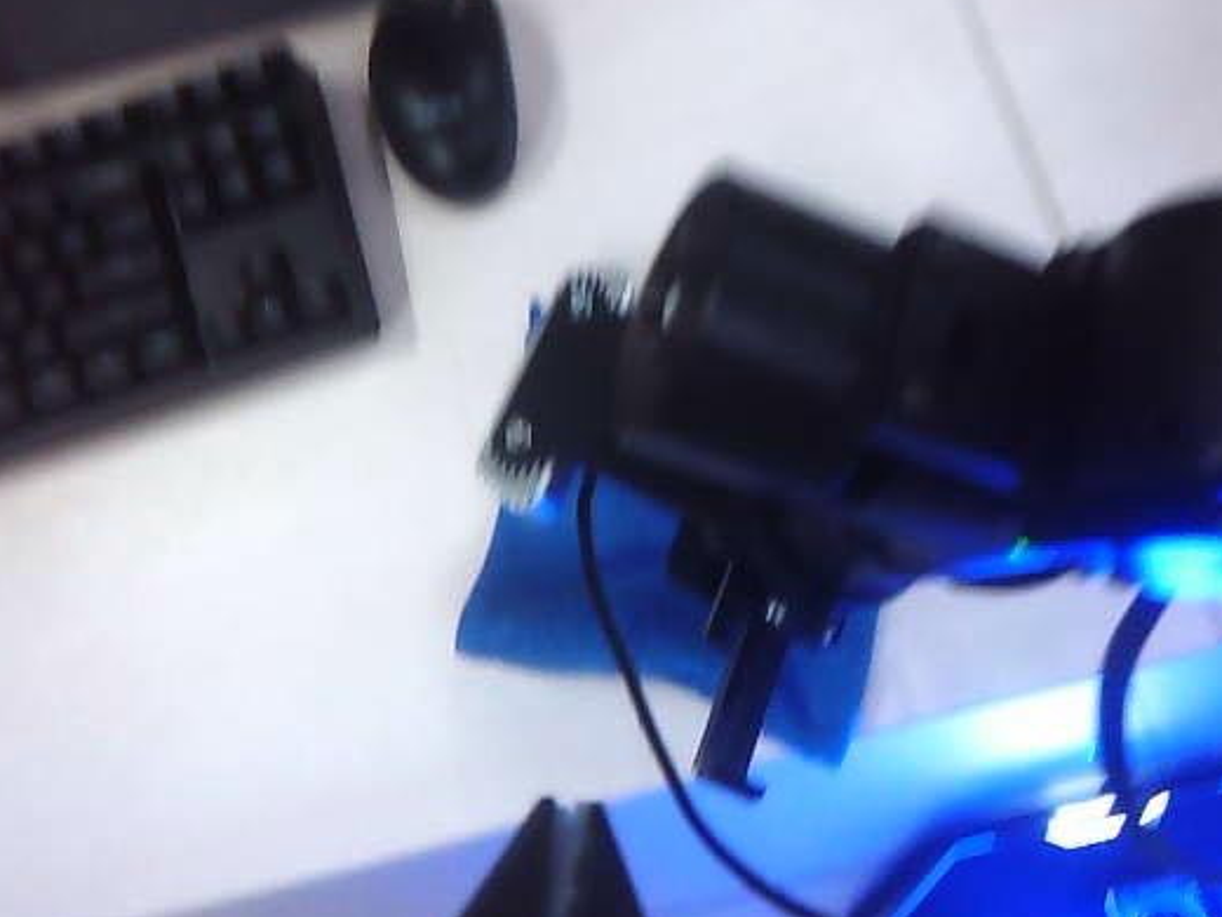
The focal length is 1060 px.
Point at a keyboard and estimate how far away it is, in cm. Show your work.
Location: (116, 271)
Endpoints: (56, 126), (152, 409)
Size in pixels = √((152 − 56)² + (409 − 126)²) = 299 px
Real size ≈ 13.0 cm
Distance from the camera = focal length × real size / size in pixels = 1060 × 13.0 / 299 = 46.1 cm
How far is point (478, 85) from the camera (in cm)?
45.0
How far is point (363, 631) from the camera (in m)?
0.423
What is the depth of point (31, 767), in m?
0.427
